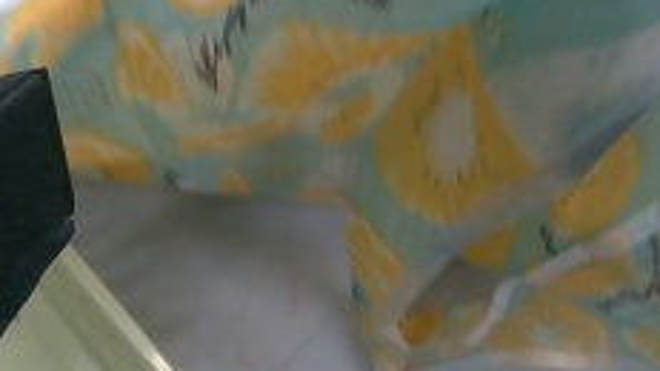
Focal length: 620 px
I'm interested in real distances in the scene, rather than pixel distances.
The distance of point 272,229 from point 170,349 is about 7.6 cm.
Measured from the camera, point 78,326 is 25.1 cm away.
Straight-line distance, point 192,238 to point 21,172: 23.0 cm.
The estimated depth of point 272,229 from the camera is 31.3 cm.
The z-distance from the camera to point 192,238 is 30.3 cm.
